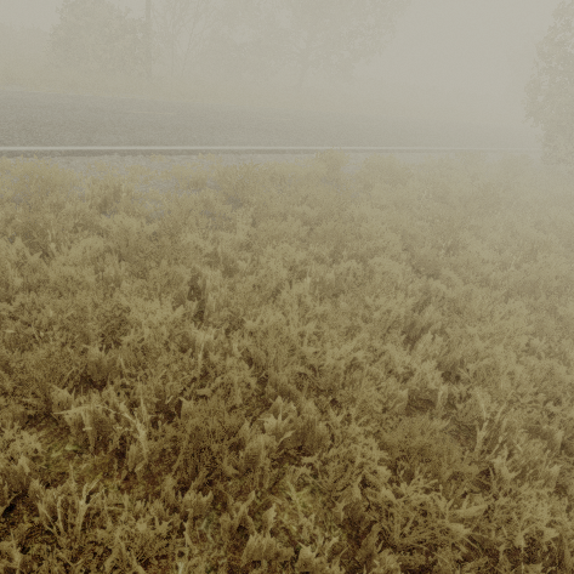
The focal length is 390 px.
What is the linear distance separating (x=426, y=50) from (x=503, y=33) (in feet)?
48.4

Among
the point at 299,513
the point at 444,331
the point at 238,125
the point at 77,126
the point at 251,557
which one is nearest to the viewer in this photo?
the point at 251,557

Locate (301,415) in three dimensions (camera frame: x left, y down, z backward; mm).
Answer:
(-101, 1011, -3060)

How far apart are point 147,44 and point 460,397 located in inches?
819

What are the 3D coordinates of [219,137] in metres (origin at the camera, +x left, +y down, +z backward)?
(1.97, -4.23, -10.93)

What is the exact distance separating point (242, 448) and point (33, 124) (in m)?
9.52

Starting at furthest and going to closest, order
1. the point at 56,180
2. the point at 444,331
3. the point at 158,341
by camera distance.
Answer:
the point at 56,180
the point at 444,331
the point at 158,341

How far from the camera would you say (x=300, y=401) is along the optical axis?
3.28m

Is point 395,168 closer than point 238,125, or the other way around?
point 395,168

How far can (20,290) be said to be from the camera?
3.93m

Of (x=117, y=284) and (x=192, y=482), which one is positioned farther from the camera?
(x=117, y=284)

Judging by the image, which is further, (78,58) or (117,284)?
(78,58)

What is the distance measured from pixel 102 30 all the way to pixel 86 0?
139 centimetres

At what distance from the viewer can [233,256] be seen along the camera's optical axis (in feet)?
17.7

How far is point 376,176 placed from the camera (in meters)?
10.1

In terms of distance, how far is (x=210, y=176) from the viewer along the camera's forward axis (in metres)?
8.36

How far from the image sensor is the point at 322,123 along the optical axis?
52.7ft

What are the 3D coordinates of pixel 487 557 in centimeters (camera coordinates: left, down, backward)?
(-124, 170, -255)

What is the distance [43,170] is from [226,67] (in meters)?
23.8

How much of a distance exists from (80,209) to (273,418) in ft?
13.6

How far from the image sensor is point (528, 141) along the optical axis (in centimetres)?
2295

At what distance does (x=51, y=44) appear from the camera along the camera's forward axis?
18.0 m

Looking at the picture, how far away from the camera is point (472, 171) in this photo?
475 inches
